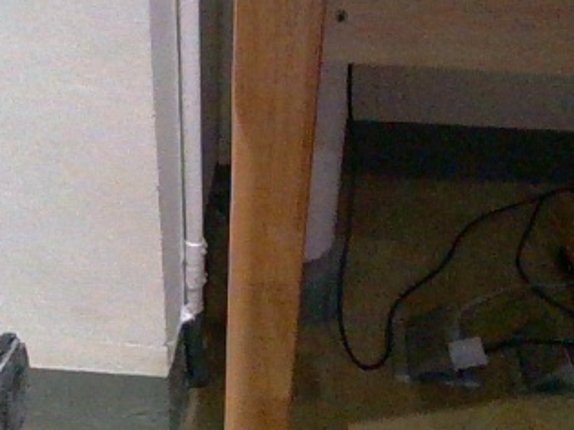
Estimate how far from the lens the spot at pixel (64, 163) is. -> 67.9 centimetres.
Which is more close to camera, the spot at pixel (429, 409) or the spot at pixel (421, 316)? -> The spot at pixel (429, 409).
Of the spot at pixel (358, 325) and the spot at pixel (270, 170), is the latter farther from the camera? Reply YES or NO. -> NO.
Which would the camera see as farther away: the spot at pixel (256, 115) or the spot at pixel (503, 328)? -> The spot at pixel (503, 328).
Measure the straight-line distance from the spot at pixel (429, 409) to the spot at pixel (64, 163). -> 62.9 centimetres.
